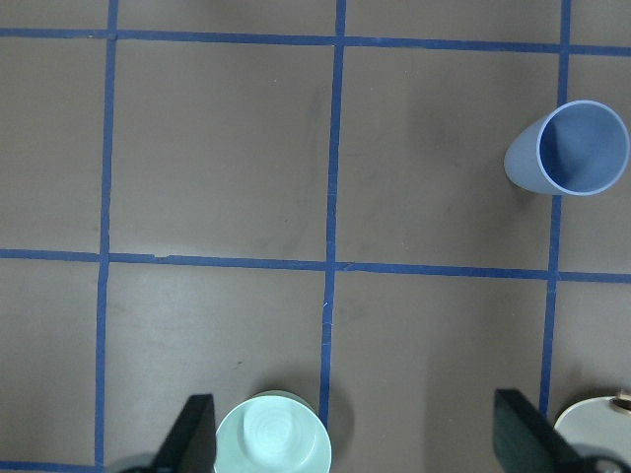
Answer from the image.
For this image, determine the depth of the spot at pixel column 298, row 240. Roughly is fine.
roughly 495 millimetres
How far is the spot at pixel column 601, row 443 from me, looking through this camera? Roughly is fine.
roughly 485 millimetres
What's the as-the-crow-flies distance from the spot at pixel column 17, row 161 to the spot at pixel column 19, row 34? Roughly is fine.
roughly 134 millimetres
